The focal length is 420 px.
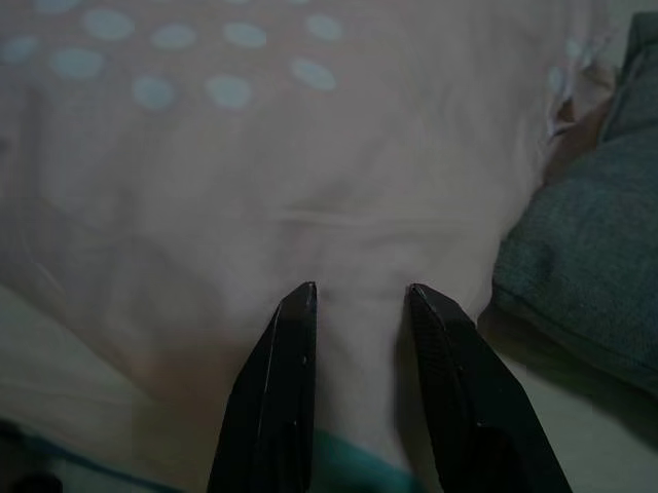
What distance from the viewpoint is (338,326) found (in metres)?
0.110

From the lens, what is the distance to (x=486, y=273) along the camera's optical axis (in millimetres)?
150

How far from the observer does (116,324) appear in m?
0.114

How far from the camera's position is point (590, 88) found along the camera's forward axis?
30.4cm

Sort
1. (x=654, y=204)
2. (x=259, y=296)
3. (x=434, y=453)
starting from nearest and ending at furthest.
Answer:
(x=434, y=453), (x=259, y=296), (x=654, y=204)

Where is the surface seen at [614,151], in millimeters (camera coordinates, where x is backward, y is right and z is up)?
(-193, 133, 45)

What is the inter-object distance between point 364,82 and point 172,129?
6.4 centimetres

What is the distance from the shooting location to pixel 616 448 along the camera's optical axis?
0.624ft

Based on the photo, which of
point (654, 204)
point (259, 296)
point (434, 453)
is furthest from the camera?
point (654, 204)

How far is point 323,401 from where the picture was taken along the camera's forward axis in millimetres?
104

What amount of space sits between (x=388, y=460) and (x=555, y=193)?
0.452ft

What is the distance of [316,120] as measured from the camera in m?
0.127

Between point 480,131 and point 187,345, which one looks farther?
point 480,131

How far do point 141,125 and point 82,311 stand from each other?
5.5cm

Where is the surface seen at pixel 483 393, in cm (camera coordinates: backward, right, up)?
(-7.3, 2.7, -2.6)

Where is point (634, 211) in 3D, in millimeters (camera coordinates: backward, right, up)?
(-159, 118, 14)

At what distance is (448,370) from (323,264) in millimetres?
47

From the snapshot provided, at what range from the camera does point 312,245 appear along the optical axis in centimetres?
11.6

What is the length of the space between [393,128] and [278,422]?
10.0 centimetres

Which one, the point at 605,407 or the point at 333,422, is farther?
the point at 605,407

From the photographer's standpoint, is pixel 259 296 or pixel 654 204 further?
pixel 654 204

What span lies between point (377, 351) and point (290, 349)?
34mm

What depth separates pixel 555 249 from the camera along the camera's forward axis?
161 mm
